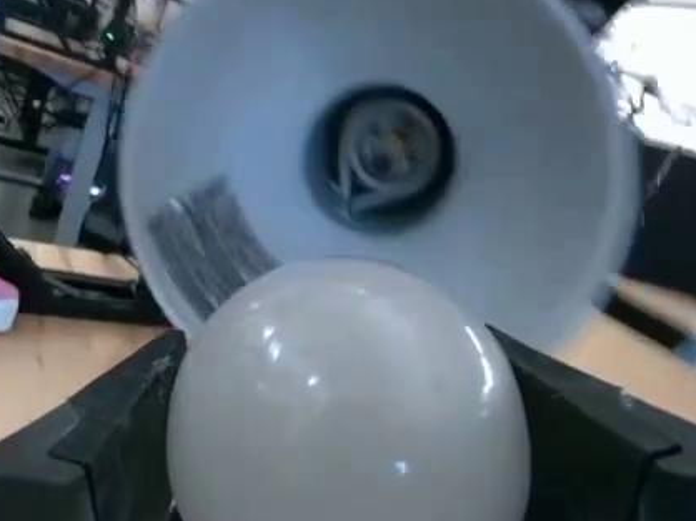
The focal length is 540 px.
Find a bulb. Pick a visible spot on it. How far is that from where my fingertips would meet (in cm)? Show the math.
Where the fingertips would meet: pixel (323, 354), depth ≈ 10.9 cm
Bulb: pixel (348, 406), depth ≈ 7.5 cm
Ahead = object depth - fingertip depth = 7.5 - 10.9 = -3.4 cm
Right of the fingertips ≈ 0.0 cm
Down from the fingertips ≈ 0.2 cm
Straight-line distance = √(ahead² + right² + down²) = √((-3.4)² + 0.0² + 0.2²) = 3.4 cm
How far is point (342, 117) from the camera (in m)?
0.208
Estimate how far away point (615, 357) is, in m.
1.029
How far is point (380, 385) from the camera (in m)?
0.076
